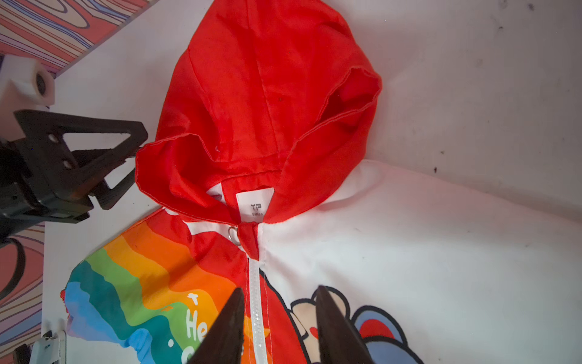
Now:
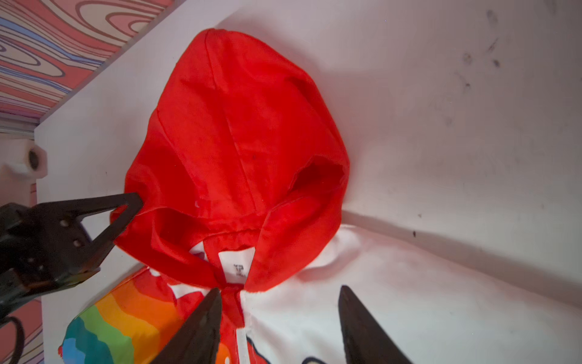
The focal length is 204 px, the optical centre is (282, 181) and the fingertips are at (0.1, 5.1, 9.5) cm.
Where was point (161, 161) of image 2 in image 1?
[187, 104]
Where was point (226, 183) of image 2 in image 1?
[251, 121]
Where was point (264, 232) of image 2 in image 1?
[288, 163]
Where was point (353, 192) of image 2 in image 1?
[379, 132]
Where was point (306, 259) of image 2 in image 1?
[327, 189]
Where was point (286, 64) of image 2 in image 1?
[322, 6]
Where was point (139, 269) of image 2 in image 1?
[155, 211]
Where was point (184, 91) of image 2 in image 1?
[218, 26]
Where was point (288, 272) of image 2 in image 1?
[308, 203]
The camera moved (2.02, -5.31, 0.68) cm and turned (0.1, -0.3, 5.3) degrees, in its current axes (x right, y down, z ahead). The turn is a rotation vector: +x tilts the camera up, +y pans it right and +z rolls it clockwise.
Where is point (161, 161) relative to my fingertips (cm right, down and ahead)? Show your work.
Match in image 1: (187, 104)
Lens distortion: small, but non-square pixels can throw off triangulation
Depth ≈ 22.2 cm
Right of the camera = (x − centre x) × depth ÷ focal length = (161 − 282) × 22.2 ÷ 204 = -13.2 cm
Down from the camera = (y − centre y) × depth ÷ focal length = (161 − 181) × 22.2 ÷ 204 = -2.2 cm
Offset = (right, down, depth) − fingertips = (-13.2, -2.2, 22.2) − (0.1, 5.1, 9.5) = (-13.3, -7.3, 12.7) cm
Between the fingers? no
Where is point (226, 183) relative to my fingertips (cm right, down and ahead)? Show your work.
Match in image 1: (251, 121)
Lens distortion: small, but non-square pixels can throw off triangulation
Depth ≈ 19.8 cm
Right of the camera = (x − centre x) × depth ÷ focal length = (226 − 282) × 19.8 ÷ 204 = -5.4 cm
Down from the camera = (y − centre y) × depth ÷ focal length = (183 − 181) × 19.8 ÷ 204 = 0.2 cm
Offset = (right, down, depth) − fingertips = (-5.4, 0.2, 19.8) − (0.1, 5.1, 9.5) = (-5.5, -4.9, 10.3) cm
Between the fingers? no
